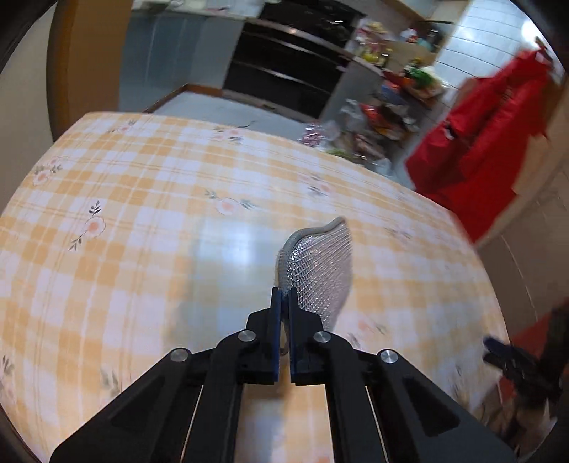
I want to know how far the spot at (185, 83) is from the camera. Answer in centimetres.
Depth: 137.4 centimetres.
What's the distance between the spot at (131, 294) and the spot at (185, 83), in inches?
About 76.3 inches, straight-line.
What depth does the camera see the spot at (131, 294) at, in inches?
I'd estimate 6.2 inches.
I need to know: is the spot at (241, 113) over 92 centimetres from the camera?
yep
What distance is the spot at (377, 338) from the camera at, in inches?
About 8.8 inches.
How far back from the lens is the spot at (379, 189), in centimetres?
Around 44.8 centimetres.
